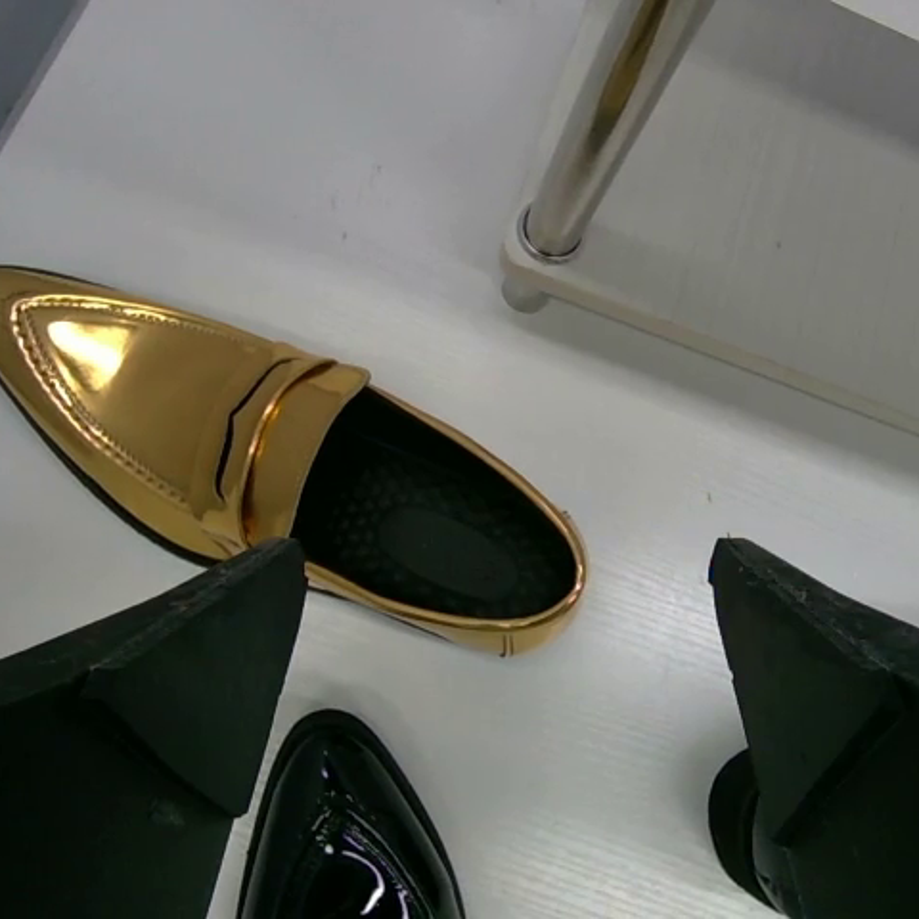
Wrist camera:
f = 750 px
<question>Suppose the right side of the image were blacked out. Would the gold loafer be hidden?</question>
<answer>No.</answer>
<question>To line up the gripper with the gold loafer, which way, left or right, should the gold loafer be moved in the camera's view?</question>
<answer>Right.</answer>
